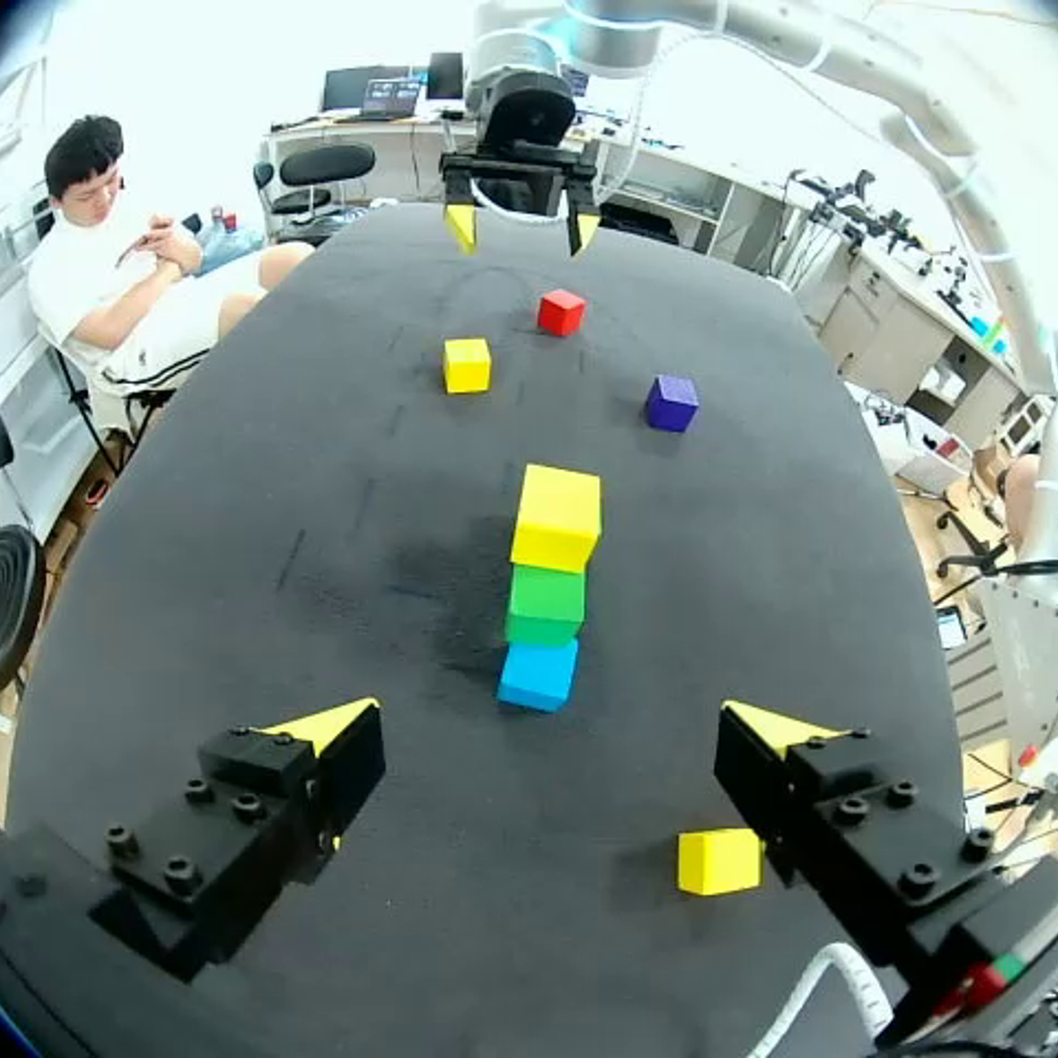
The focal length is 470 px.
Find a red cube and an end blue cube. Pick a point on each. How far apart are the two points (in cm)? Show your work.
Red cube: pixel (563, 309), depth ≈ 37.5 cm
End blue cube: pixel (538, 673), depth ≈ 20.0 cm
Gap across the image ≈ 26.3 cm
Depth gap = 37.5 - 20.0 = 17.5 cm
Distance = sqrt(gap across the image^2 + depth gap^2) = sqrt(26.3^2 + 17.5^2) = 31.6 cm
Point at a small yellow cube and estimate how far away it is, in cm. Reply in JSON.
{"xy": [466, 353], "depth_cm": 31.5}
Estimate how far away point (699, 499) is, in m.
0.32
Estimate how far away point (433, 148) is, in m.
1.97
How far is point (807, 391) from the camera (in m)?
0.44
